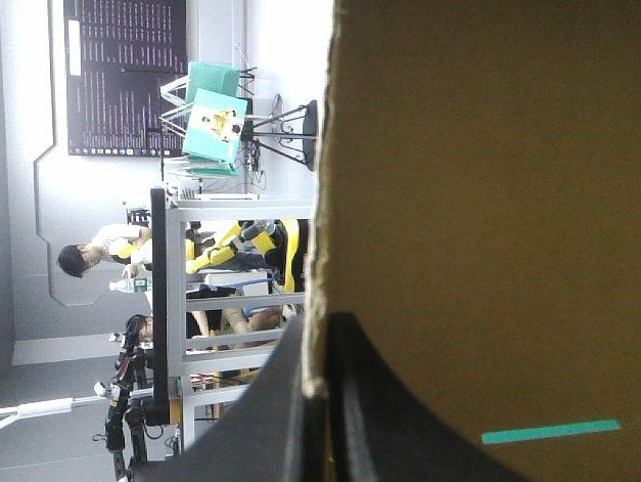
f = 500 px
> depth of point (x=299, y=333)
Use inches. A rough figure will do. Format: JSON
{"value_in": 4}
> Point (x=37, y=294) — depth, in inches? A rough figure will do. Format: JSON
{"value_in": 216}
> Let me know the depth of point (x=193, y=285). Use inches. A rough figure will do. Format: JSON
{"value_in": 140}
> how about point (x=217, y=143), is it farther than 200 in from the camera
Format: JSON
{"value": false}
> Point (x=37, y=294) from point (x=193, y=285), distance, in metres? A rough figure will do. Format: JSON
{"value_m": 2.89}
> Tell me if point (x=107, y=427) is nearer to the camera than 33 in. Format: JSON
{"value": false}
